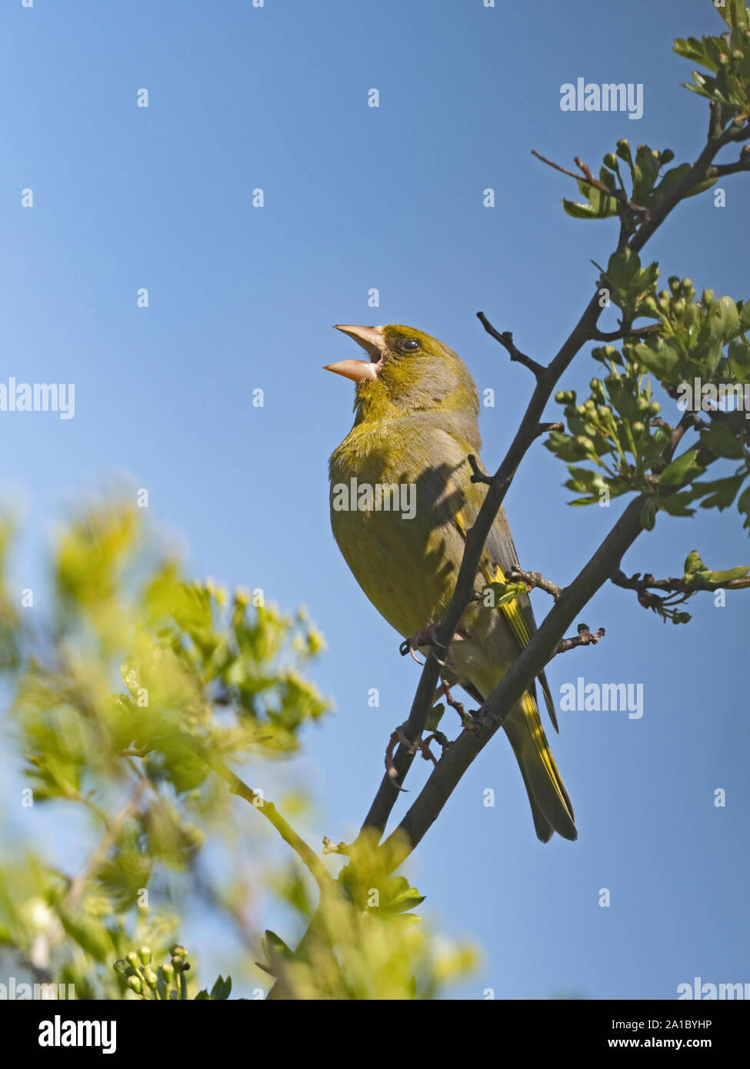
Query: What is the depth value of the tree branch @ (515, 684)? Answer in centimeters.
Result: 41.2cm
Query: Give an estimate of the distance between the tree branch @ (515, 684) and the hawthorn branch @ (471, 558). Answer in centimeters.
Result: 3.7cm
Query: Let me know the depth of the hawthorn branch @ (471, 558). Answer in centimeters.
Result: 40.6cm
